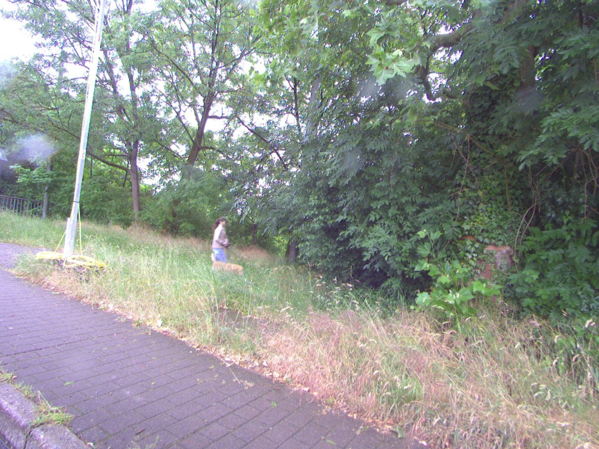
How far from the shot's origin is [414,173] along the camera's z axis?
4.39m

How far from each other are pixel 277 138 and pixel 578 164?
11.4 ft

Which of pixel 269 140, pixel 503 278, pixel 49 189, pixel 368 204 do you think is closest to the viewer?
pixel 503 278

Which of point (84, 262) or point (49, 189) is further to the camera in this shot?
point (49, 189)

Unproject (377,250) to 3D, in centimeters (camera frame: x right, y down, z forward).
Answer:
(93, 30, 435)

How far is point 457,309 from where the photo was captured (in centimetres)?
342

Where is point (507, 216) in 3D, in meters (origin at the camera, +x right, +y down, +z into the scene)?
(2.29, -0.08, 4.00)

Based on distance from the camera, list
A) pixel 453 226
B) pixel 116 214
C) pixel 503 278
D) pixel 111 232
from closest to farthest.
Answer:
pixel 503 278, pixel 453 226, pixel 111 232, pixel 116 214

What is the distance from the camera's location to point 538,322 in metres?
3.62

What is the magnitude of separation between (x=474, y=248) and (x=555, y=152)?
1394mm

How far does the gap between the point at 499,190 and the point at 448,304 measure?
1.45m

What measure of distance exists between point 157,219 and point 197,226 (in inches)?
67.1

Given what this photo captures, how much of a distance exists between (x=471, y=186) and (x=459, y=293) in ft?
3.90

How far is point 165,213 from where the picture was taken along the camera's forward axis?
14686 mm

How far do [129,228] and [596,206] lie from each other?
16.9 meters

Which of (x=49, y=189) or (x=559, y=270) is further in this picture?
(x=49, y=189)

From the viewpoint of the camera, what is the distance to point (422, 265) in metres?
4.12

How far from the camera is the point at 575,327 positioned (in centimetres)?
334

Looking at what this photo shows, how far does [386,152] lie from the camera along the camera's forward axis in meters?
4.19

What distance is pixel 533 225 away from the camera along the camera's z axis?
13.4 ft

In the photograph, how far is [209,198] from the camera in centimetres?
1416

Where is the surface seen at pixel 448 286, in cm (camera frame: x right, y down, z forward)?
(151, 60, 368)

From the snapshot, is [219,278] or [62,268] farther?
[219,278]
